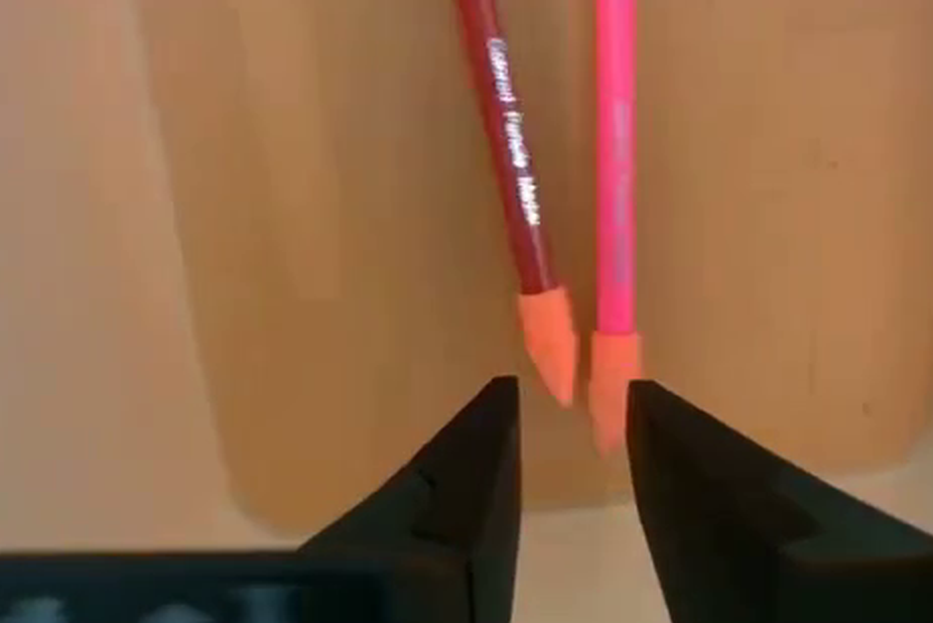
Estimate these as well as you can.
Prompt: Is the red pencil at (506, 126) less than 10 cm from where the fingers end? Reply YES or NO.
Response: YES

Prompt: In the image, to point at the pink pencil at (613, 146), up or down for the end effector?
Response: up

Prompt: Which way, and how far, should the hand shift sideways to be centered on the pink pencil at (613, 146)?
Response: right: 1.1 cm

Prompt: Can you tell how far the pink pencil at (613, 146) is from the camera?
Response: 13.5 cm

